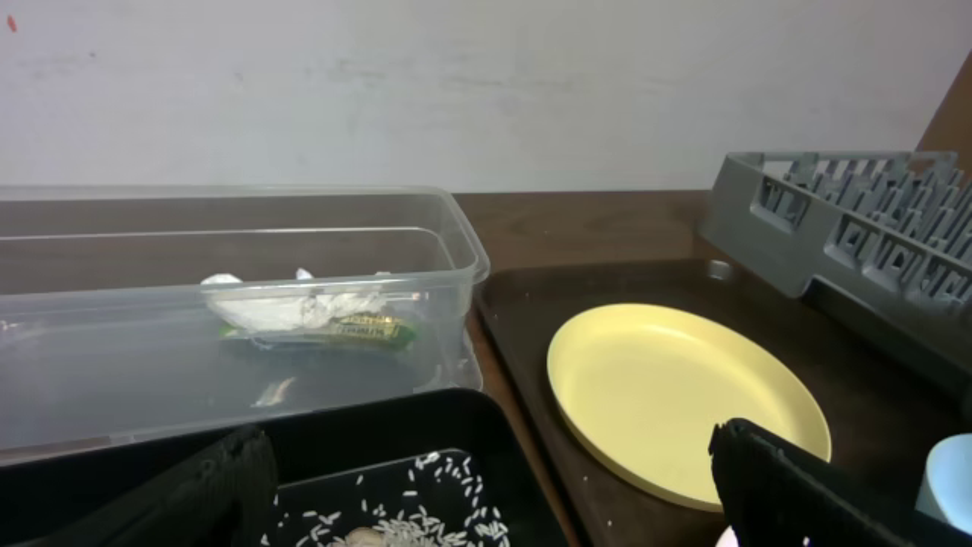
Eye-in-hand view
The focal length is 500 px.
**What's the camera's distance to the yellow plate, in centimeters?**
35.2 cm.

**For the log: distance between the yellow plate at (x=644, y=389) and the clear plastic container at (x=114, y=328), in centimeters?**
31.9 cm.

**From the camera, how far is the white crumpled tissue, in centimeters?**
26.4 cm.

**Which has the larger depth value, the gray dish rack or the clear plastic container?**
The gray dish rack.

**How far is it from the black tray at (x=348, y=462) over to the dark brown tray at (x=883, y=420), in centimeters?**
37.4 cm.

